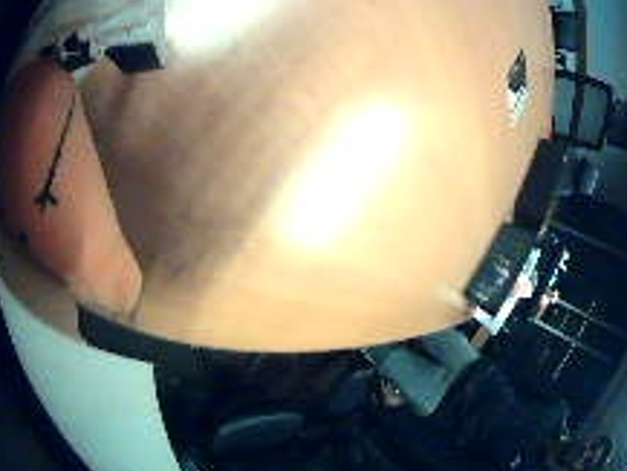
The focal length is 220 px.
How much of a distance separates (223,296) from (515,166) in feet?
2.580

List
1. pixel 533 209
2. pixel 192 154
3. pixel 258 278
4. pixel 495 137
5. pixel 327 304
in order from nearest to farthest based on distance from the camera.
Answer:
pixel 192 154
pixel 258 278
pixel 327 304
pixel 495 137
pixel 533 209

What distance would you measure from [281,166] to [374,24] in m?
0.151

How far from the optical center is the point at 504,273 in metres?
0.526

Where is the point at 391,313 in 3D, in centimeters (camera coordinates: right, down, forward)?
(13.9, 15.2, 37.6)

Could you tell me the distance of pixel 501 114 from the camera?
0.913 ft

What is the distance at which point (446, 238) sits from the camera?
1.194ft

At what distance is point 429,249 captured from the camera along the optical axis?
34.3cm

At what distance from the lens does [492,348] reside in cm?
308.9

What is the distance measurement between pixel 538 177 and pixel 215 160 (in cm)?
99.9

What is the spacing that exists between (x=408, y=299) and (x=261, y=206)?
1.149ft

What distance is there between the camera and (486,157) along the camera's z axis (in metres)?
0.316

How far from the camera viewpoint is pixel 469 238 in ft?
1.444

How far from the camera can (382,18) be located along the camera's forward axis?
0.123m

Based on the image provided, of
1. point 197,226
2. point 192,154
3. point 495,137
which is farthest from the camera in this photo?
point 495,137

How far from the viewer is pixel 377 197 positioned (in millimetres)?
225

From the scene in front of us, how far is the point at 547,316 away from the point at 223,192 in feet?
17.485

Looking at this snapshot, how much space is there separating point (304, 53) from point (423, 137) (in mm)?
170

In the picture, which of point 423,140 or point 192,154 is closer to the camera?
point 192,154

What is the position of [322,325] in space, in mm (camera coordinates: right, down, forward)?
(7, 120, 282)

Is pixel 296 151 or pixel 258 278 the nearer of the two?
pixel 296 151

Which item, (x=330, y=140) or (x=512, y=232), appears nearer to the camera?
(x=330, y=140)

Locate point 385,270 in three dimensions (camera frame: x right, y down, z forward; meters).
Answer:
(0.102, 0.053, 0.299)
